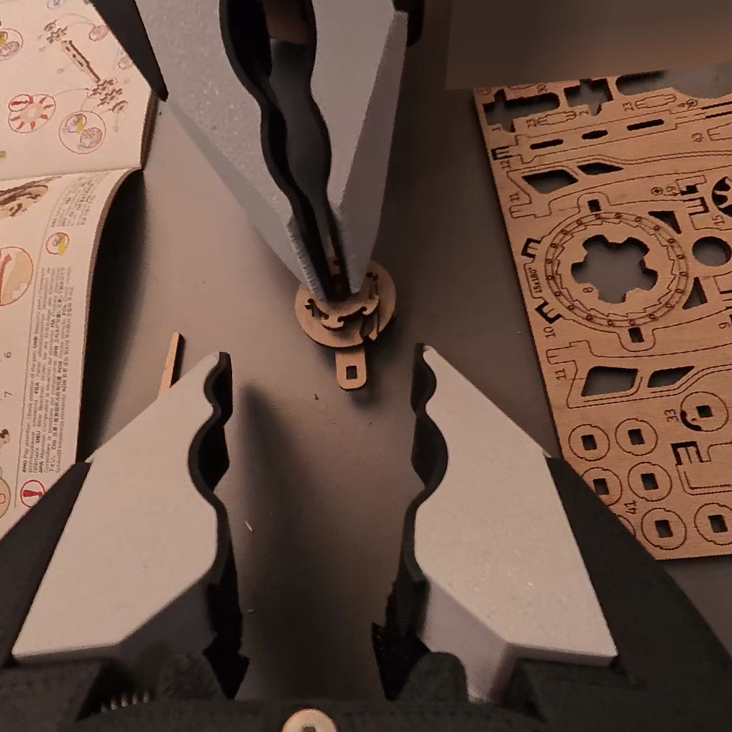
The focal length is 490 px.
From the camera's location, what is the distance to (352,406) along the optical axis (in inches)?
6.03

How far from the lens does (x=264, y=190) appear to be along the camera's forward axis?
12.9cm

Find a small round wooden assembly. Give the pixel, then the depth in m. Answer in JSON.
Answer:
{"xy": [345, 315], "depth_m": 0.144}

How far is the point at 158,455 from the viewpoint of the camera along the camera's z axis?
0.09 m

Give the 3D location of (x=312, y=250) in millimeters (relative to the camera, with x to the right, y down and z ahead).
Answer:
(-16, -30, 135)

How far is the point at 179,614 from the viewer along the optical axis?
0.06 metres

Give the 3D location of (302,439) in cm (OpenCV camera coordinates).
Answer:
(-2.1, 2.4, 15.1)

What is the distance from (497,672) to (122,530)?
2.29 inches

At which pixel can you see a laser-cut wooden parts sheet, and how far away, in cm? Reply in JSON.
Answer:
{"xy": [730, 293], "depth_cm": 15.3}

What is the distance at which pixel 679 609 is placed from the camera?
0.224 feet

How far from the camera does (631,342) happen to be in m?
0.15

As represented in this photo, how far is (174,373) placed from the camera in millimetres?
163

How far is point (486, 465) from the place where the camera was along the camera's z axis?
9.2 cm

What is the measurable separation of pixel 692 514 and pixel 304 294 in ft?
0.39
